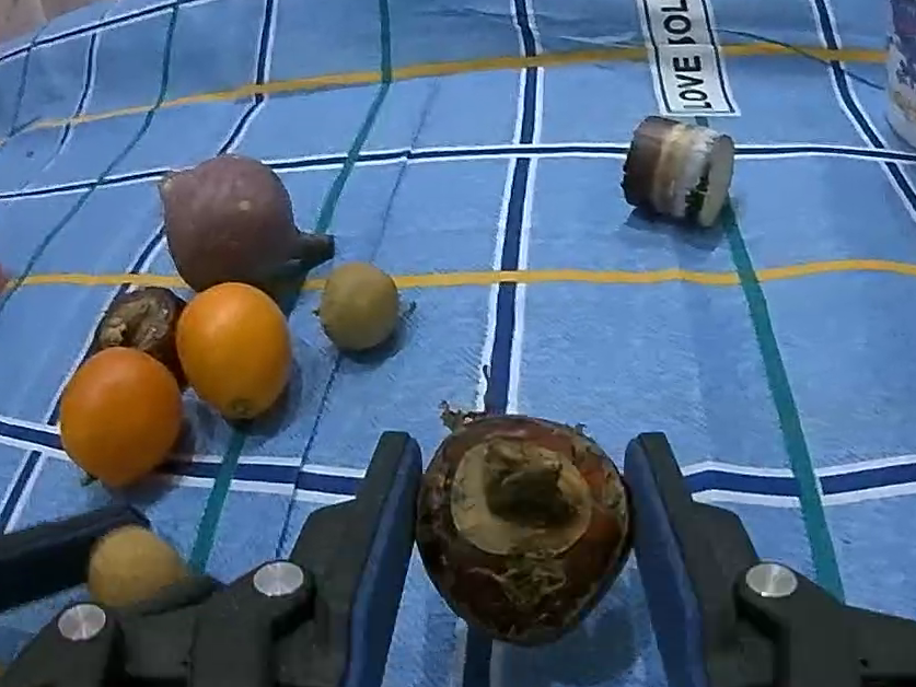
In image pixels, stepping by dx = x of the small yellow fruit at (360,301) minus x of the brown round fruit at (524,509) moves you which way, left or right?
left
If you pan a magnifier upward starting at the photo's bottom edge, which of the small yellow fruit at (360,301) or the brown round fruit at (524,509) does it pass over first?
the brown round fruit
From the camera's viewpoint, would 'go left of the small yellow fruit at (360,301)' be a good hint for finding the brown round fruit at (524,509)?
no
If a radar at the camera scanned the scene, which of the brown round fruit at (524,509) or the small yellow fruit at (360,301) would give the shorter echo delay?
the brown round fruit
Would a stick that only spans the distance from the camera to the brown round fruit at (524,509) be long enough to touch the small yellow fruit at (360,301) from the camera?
no
